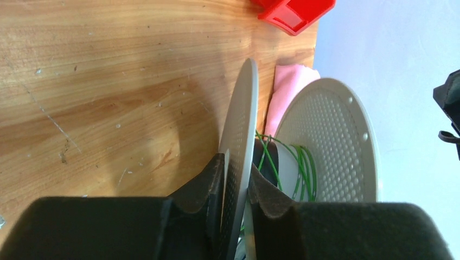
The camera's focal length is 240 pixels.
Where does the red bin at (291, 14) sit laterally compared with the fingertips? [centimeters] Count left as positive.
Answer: -6.8
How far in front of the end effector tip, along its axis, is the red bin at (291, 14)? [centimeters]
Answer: 21.9
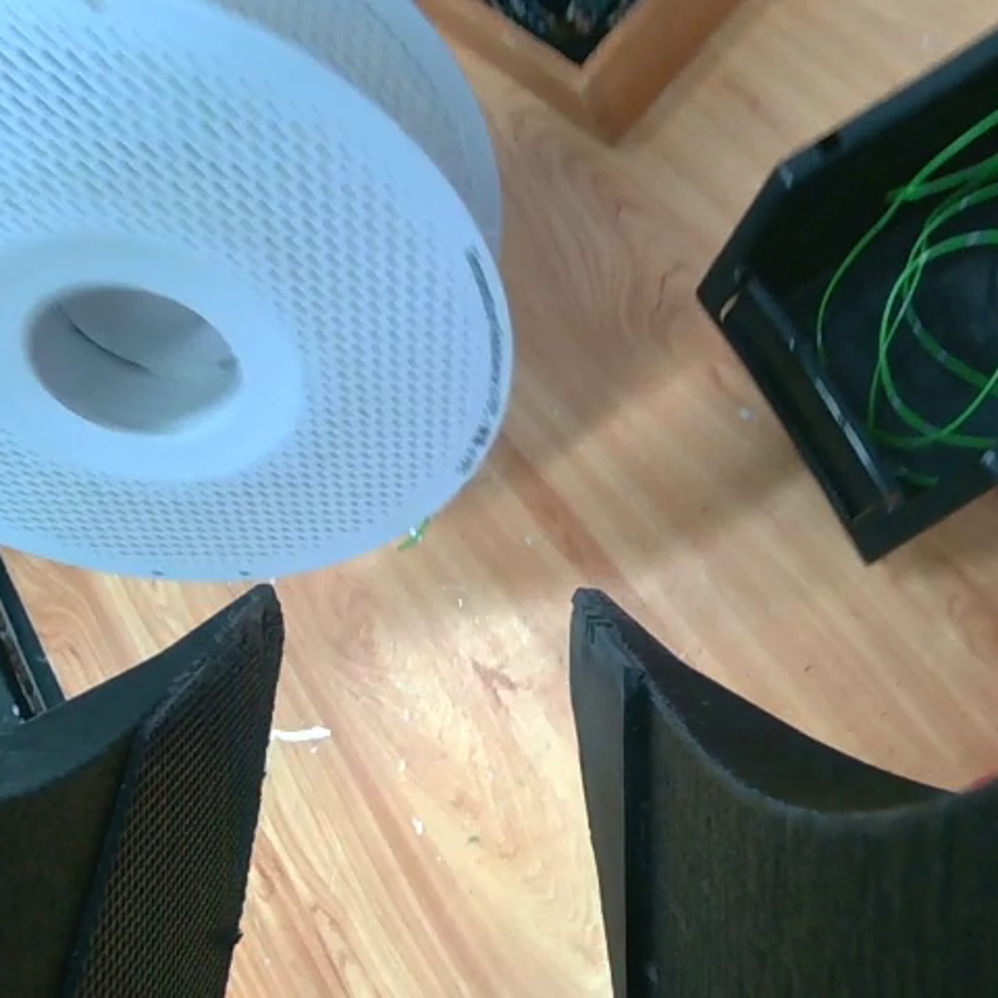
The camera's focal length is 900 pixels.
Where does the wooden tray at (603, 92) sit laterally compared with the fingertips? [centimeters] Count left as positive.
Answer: -6.3
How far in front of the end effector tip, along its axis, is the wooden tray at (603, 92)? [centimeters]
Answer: 28.3
